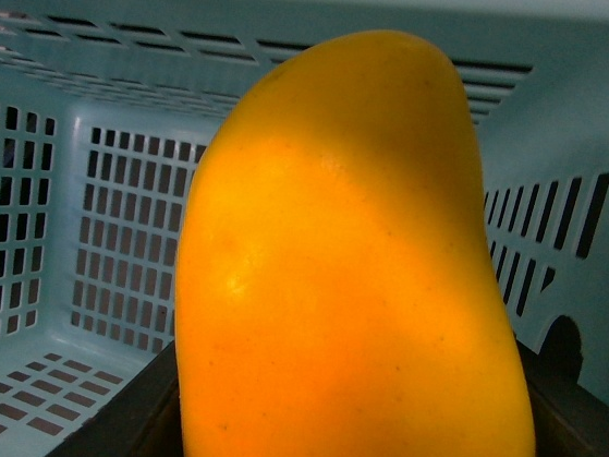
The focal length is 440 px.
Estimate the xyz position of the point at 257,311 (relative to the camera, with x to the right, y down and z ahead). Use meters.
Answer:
(-0.007, 0.012, 0.063)

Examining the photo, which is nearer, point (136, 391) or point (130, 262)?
point (136, 391)

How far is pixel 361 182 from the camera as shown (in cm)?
6.3

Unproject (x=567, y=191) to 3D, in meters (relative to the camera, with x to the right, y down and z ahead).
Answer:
(0.086, -0.012, 0.143)

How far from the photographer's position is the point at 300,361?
0.062 metres

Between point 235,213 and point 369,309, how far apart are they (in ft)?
0.079

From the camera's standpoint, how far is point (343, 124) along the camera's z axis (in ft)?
0.212

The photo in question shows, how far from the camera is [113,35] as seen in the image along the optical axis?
16.7 cm

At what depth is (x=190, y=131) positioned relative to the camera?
1.068 feet

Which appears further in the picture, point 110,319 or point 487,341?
point 110,319

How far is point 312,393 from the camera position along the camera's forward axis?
0.062 m

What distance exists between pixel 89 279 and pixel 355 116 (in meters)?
0.351

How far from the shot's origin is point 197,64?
18.2 cm

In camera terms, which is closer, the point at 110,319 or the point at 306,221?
the point at 306,221

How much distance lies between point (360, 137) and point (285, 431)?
4.4cm

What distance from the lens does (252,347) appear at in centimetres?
6.3

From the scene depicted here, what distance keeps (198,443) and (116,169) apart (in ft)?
1.048

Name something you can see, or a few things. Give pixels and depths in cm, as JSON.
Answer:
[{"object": "basket wall", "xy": [47, 241], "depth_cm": 35.2}, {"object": "mango", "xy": [350, 273], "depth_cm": 6.3}]
